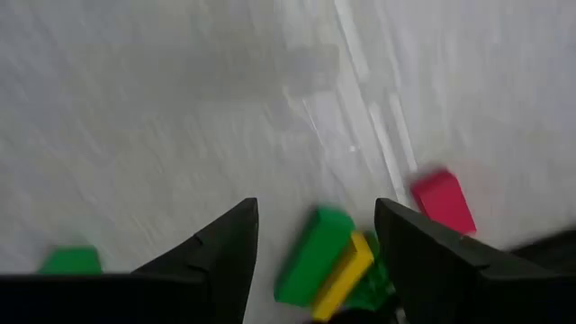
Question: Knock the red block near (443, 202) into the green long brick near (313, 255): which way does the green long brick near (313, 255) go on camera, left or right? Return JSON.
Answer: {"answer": "left"}

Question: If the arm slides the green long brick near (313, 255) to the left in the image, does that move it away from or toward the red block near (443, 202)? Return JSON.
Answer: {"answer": "away from"}

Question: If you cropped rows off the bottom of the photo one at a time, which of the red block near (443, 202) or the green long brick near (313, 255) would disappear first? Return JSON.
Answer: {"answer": "the green long brick"}

